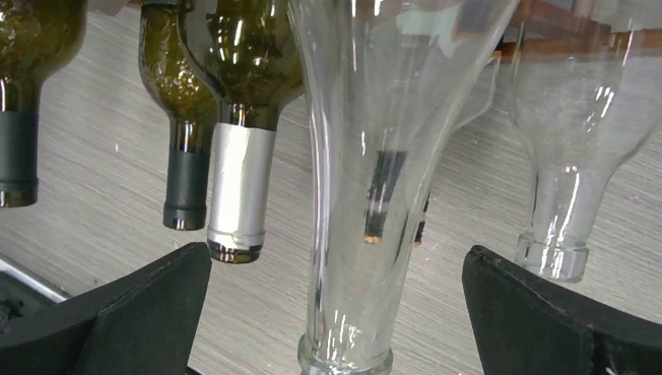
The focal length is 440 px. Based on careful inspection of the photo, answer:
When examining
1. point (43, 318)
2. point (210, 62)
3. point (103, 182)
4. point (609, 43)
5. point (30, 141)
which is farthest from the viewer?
point (103, 182)

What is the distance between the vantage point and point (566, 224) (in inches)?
7.35

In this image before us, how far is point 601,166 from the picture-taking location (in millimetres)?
180

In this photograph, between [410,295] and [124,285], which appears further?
[410,295]

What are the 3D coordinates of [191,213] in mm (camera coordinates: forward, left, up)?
(306, 96, -18)

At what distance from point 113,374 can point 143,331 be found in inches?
0.56

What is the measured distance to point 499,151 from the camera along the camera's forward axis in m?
0.33

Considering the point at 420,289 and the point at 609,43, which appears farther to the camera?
the point at 420,289

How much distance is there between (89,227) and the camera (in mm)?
443

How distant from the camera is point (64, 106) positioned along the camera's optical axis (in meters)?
0.44

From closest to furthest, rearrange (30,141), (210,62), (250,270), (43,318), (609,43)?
(43,318) < (609,43) < (210,62) < (30,141) < (250,270)

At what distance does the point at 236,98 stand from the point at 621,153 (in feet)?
0.56

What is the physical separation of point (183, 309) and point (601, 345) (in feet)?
0.34

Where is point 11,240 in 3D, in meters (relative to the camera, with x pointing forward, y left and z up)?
(0.474, 0.343, -0.057)

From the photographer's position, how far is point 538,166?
0.620 feet

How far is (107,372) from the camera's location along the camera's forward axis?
8.6 centimetres

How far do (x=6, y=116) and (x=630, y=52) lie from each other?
0.31m

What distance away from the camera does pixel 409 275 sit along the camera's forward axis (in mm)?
357

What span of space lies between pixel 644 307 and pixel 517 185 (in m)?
0.13

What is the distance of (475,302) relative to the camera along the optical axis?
0.435 ft

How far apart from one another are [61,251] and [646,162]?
531mm

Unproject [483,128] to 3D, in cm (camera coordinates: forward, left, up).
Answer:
(33.0, -11.6, 4.4)

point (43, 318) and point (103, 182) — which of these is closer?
point (43, 318)
